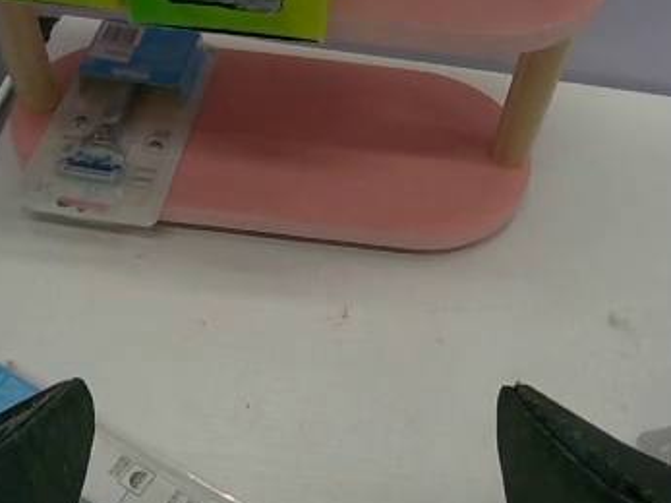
### Tell me how far it is between the point at (163, 24) and the point at (248, 167). In m, please. Number only.
0.183

### What's the spatial distance between the point at (405, 347) and the point at (356, 426)? In m, please. Number only.
0.068

### How far apart are the point at (559, 304) and the point at (229, 438) in real space, point to point? In m, please. Number only.
0.251

### Work out which of the point at (163, 24) and the point at (229, 438) is closer to the camera.
point at (163, 24)

### How far is the point at (161, 138) from me, looking through this camera? In m, please. Number only.
0.566

### depth from camera for the point at (559, 304)
In m, please. Number only.
0.541

### Estimate depth: the point at (405, 347). In m, please. Number only.
0.509

### Distance of the point at (356, 426) from the lens? In m, please. Number only.
0.470

